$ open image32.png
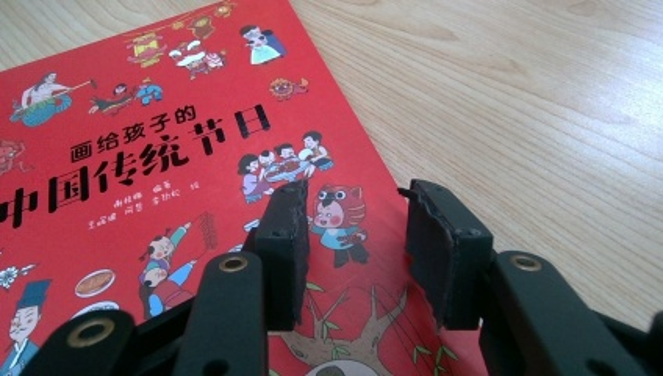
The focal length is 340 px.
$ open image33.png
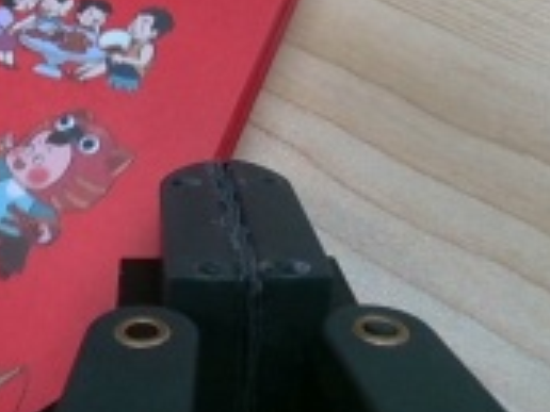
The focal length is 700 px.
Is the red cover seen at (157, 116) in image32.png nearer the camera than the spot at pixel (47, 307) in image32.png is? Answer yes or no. no
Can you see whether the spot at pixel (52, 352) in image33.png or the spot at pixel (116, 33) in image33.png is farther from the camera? the spot at pixel (116, 33) in image33.png
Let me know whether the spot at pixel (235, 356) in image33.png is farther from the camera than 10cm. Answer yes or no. no
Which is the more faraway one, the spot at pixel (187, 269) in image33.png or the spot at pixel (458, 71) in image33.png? the spot at pixel (458, 71) in image33.png
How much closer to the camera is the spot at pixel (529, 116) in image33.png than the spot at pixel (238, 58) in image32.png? 4.1cm
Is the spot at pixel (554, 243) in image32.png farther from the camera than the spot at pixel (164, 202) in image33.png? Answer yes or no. yes
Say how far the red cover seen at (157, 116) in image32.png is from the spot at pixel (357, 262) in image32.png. ~11.3cm
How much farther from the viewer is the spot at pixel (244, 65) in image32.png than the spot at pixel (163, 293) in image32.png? ~7.0cm
